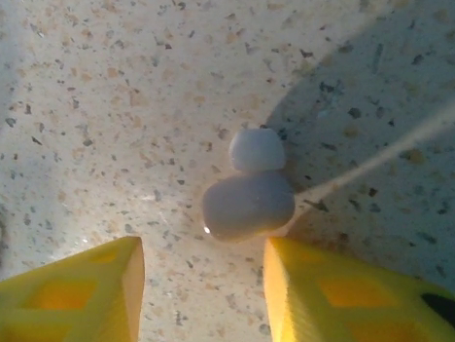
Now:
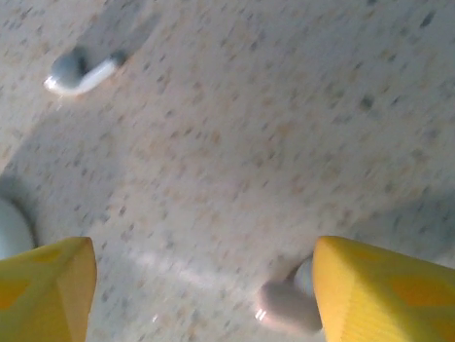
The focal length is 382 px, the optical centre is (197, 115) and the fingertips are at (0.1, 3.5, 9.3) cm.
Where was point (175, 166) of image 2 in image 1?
[78, 37]
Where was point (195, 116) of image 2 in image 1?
out of view
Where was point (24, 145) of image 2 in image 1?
out of view
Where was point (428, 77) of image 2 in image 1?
out of view
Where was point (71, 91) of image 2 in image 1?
out of view
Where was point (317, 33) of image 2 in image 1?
out of view
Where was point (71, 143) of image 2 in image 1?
out of view
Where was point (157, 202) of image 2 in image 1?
[65, 88]
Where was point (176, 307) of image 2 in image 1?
[105, 222]
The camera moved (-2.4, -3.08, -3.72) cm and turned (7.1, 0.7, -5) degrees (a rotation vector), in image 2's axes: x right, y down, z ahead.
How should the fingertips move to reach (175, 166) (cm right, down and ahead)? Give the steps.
Same point in image 1: (78, 37)
Lens distortion: small
With the camera's turn undone = (78, 37) rotated by (-7.1, -0.7, 5) degrees = (80, 75)
Disparity in x = 80 − 175 = -95 px
Pixels from centre = 80 − 197 = -117 px
Depth = (focal length × move right − pixels from centre × move ahead) ÷ disparity = (382 × (-2.4) − (-117) × (-3.72)) ÷ (-95) = (-916.8 − 435.24) ÷ (-95) = -1352.04 ÷ (-95) = 14.2 cm
Right of the camera = (x − centre x) × depth ÷ focal length = (175 − 197) × 14.2 ÷ 382 = -0.8 cm
Down from the camera = (y − centre y) × depth ÷ focal length = (166 − 115) × 14.2 ÷ 382 = 1.9 cm
Offset = (right, down, depth) − fingertips = (-0.8, 1.9, 14.2) − (0.1, 3.5, 9.3) = (-0.9, -1.6, 4.9) cm
If I closed now, would that point be between the fingertips? no
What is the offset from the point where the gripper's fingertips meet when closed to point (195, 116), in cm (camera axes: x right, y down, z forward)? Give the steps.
Same point in image 1: out of view, so can't triangulate
Depth ≈ 13.9 cm
Right of the camera = (x − centre x) × depth ÷ focal length = (195 − 197) × 13.9 ÷ 382 = -0.1 cm
Down from the camera = (y − centre y) × depth ÷ focal length = (116 − 115) × 13.9 ÷ 382 = 0.0 cm
Offset = (right, down, depth) − fingertips = (-0.1, 0.0, 13.9) − (0.1, 3.5, 9.3) = (-0.2, -3.5, 4.6) cm
If I closed now, would that point be between the fingertips? no
